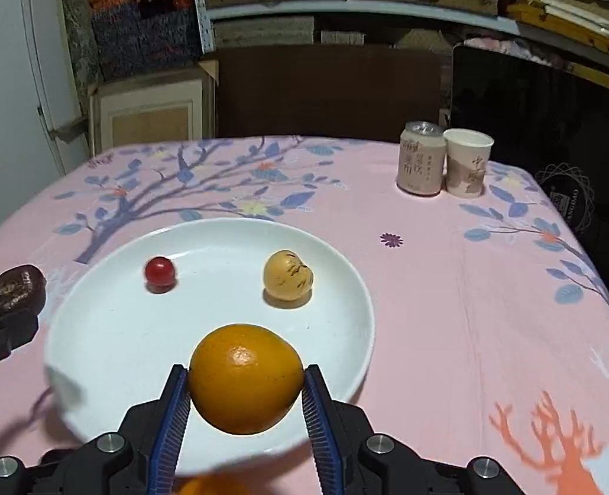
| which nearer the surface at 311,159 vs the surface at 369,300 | The surface at 369,300. |
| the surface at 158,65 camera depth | 1394 mm. |
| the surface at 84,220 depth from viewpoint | 446 mm. |
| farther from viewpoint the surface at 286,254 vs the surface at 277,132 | The surface at 277,132. |
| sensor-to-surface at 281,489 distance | 184 mm. |
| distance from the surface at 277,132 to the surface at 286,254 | 1151 mm. |
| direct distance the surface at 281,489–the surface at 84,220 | 439 mm. |
